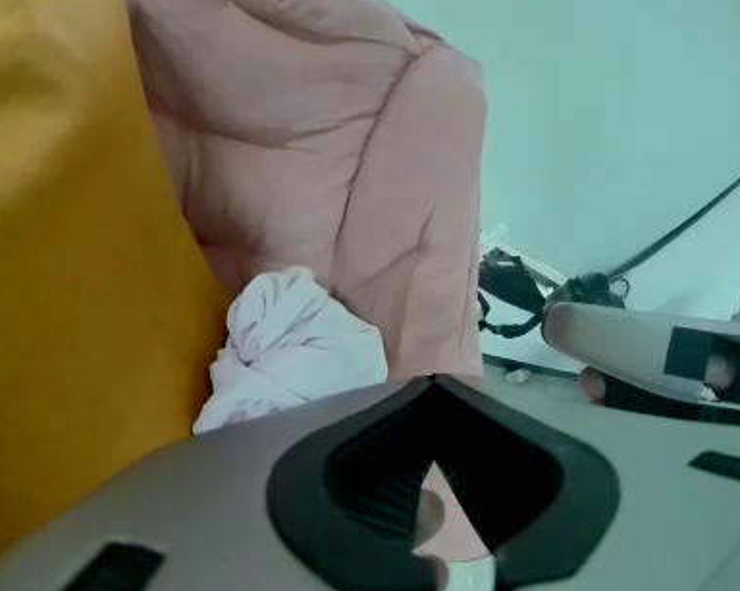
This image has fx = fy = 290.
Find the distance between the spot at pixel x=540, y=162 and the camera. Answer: 71.5 cm.
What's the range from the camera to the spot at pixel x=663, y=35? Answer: It's roughly 31.3 cm from the lens.
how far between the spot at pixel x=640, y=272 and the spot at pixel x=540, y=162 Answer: Best guess: 102.3 cm.
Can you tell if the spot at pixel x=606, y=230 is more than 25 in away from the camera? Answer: Yes
